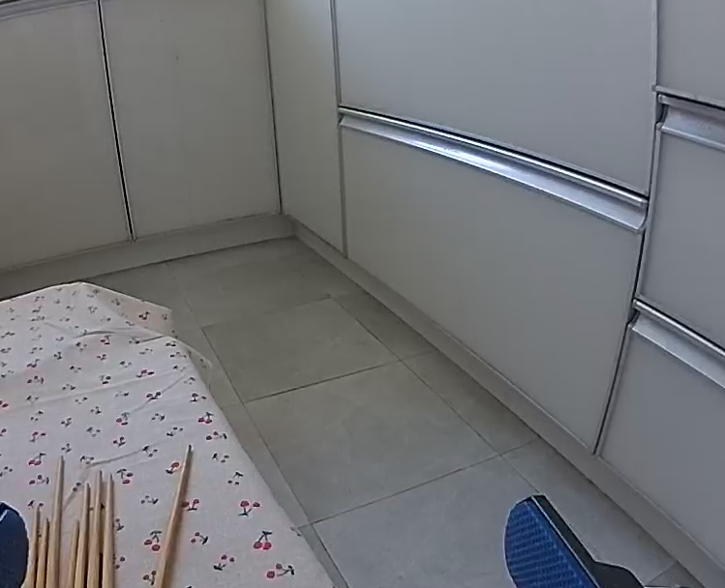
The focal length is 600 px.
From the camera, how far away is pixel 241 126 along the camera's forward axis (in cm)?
145.2

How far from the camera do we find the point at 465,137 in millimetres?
818

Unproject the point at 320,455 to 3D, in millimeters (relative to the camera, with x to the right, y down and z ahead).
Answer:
(-57, 233, 838)

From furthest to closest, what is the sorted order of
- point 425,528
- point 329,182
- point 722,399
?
point 329,182
point 425,528
point 722,399

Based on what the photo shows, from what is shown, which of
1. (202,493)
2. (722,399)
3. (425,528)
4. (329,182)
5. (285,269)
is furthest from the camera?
(285,269)

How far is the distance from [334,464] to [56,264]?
37.67 inches

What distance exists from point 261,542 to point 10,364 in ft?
1.222

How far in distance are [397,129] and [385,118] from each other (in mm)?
36

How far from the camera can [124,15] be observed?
120.9 centimetres

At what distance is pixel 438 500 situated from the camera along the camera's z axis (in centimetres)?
75.3

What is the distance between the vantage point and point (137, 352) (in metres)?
0.592

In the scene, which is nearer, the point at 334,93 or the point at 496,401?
the point at 496,401

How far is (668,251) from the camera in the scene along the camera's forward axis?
547 mm

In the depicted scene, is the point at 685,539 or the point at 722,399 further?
the point at 685,539

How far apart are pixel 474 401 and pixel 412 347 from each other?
0.654 ft

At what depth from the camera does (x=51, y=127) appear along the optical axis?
122.5cm

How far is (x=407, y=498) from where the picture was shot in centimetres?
75.8

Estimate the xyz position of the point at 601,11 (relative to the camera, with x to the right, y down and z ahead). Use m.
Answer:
(0.257, -0.294, 0.537)

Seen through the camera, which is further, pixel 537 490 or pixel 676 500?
pixel 537 490

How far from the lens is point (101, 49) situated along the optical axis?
1214 mm

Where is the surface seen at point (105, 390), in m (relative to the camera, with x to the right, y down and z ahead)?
(-0.244, 0.091, 0.528)

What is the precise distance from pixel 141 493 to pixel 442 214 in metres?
0.645

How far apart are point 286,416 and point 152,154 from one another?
80.2cm
